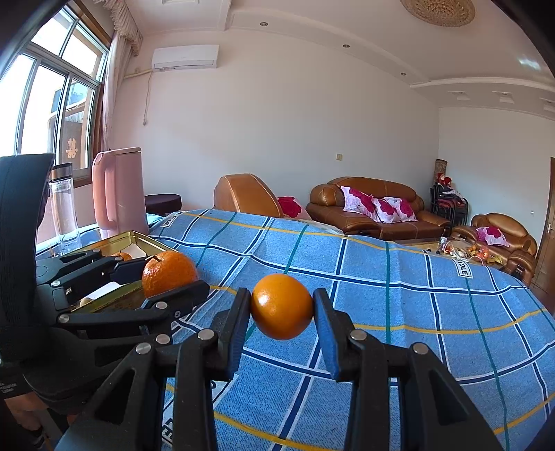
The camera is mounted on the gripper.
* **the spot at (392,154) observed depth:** 2.93m
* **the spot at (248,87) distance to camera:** 2.05m
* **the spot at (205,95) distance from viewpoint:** 1.95m
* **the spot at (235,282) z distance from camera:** 0.30m
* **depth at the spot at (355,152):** 2.75m
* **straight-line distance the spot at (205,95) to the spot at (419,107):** 3.66m
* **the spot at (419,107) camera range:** 2.78m
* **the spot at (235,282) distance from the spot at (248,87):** 2.58m
